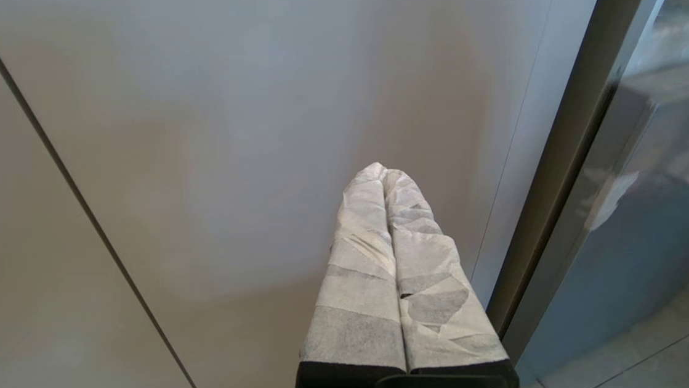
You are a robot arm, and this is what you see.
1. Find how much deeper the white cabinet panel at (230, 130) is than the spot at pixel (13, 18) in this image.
roughly 101 mm
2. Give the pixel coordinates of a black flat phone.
There isn't a black flat phone in this view.
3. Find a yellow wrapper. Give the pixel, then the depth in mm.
The camera can't see the yellow wrapper from here.
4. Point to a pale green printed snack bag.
I don't see the pale green printed snack bag anywhere in the frame.
